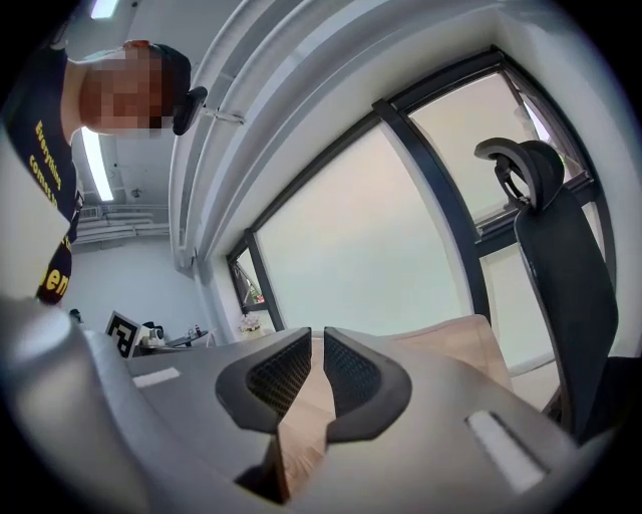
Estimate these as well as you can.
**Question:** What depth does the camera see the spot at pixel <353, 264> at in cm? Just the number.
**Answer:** 96.3

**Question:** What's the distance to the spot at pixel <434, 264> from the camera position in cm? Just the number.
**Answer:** 67.2

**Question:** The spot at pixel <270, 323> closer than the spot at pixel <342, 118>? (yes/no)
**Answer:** No

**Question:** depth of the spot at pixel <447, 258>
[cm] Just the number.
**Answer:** 62.8

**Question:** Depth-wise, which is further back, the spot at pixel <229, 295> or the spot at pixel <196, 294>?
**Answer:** spot at pixel <196, 294>

